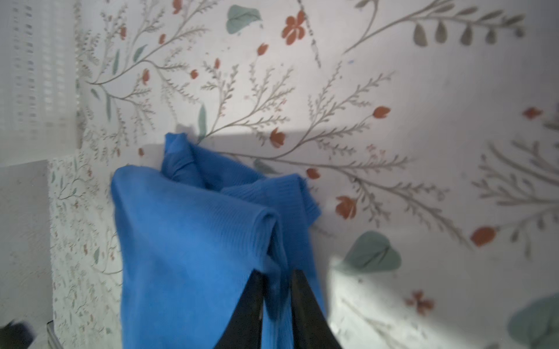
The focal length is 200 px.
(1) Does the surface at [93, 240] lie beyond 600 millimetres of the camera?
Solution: no
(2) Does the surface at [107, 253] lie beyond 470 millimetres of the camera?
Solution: no
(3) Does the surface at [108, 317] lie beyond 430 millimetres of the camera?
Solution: no
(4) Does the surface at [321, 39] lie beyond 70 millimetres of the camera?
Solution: yes
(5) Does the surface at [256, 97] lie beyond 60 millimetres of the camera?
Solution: yes
